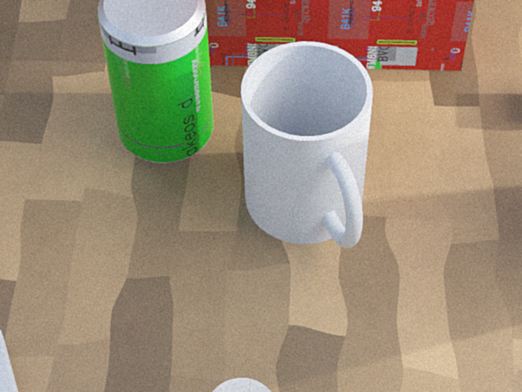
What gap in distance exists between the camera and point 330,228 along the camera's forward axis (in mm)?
730

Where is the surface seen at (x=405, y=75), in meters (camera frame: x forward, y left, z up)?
(0.841, -0.104, 0.086)

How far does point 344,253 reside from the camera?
0.752 meters

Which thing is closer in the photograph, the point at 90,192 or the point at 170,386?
the point at 170,386

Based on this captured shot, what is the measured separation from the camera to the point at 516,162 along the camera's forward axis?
0.793 meters

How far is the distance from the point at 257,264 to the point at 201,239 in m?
0.041

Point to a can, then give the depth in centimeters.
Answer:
(158, 76), 72.2 centimeters

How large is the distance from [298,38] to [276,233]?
0.496 feet

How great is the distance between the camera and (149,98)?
73.8cm

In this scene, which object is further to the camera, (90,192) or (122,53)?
(90,192)

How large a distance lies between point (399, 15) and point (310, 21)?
61 mm

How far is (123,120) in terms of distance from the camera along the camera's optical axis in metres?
0.772

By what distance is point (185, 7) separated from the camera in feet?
2.339

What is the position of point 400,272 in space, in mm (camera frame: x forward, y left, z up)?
(743, -88, -48)

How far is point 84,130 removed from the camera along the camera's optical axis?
815 mm

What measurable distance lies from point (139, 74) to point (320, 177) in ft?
0.425

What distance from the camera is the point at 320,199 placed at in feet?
2.359
